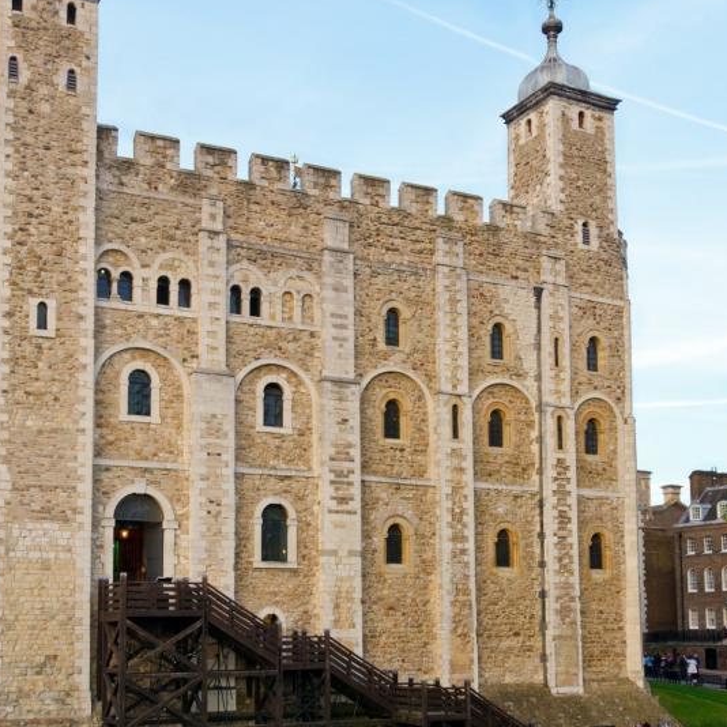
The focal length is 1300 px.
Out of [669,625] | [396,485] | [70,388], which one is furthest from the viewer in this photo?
[669,625]

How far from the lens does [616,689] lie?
3760 cm

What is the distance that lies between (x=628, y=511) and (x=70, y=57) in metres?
20.6

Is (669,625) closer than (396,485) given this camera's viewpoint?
No

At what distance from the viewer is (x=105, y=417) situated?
99.7 ft

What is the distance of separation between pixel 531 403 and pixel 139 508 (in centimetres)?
1242

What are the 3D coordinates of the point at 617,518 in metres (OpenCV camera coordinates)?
(7.43, 4.51, 38.93)

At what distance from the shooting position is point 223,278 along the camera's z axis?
32453mm

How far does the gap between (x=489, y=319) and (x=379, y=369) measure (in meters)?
4.15

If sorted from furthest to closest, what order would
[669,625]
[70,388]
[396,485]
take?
[669,625] > [396,485] > [70,388]

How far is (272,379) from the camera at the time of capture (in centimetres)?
3311

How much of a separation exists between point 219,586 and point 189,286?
7330mm

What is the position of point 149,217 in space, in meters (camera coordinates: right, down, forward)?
(-5.27, -3.60, 31.72)

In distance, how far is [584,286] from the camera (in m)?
39.3

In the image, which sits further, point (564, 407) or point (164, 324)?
point (564, 407)

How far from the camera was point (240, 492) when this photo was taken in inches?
1265

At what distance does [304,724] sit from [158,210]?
1266cm

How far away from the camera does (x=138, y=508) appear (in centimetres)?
3072

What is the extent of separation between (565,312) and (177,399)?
1274 cm

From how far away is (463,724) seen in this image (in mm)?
31562

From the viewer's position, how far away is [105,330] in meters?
30.7

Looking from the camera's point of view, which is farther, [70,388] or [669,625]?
[669,625]

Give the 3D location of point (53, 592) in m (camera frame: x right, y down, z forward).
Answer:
(-6.83, 5.06, 28.68)
